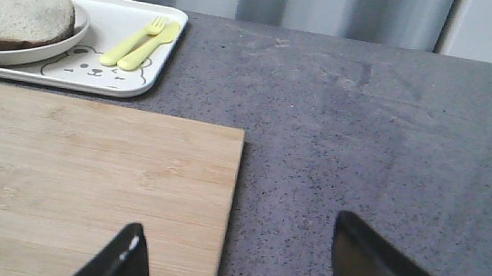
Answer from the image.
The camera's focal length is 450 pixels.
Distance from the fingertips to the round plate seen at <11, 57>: 0.437 metres.
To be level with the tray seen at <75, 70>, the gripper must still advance 0.397 metres.
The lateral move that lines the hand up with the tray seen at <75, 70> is 0.185 metres to the left.
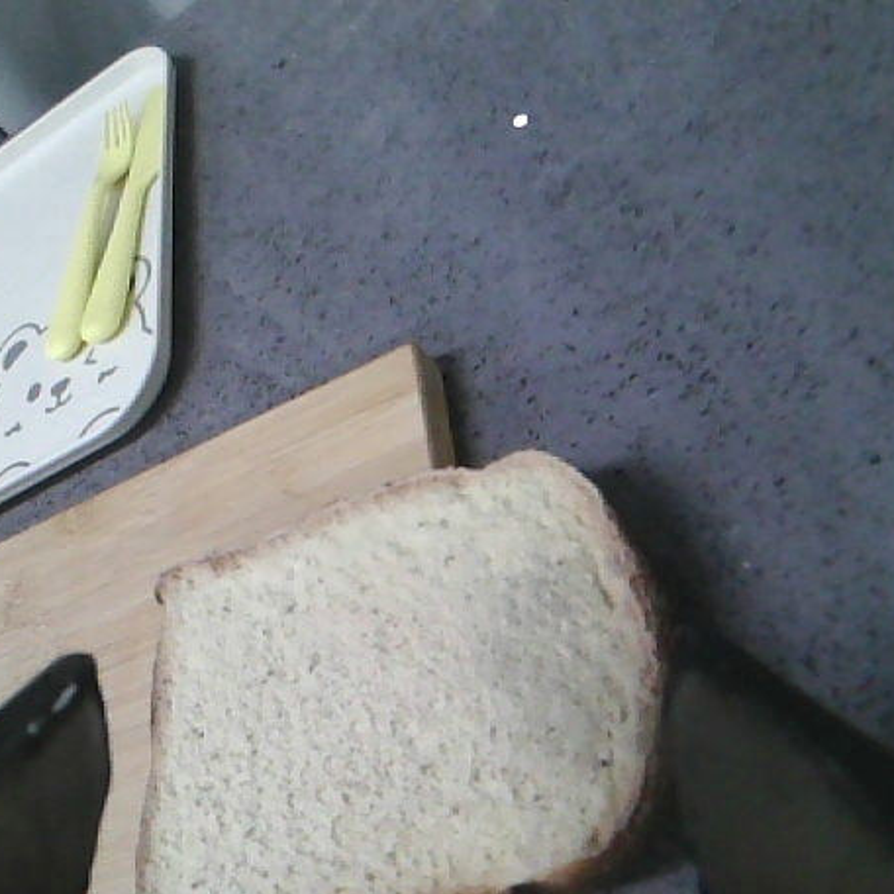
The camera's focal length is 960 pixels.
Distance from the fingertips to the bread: 0.107 metres.
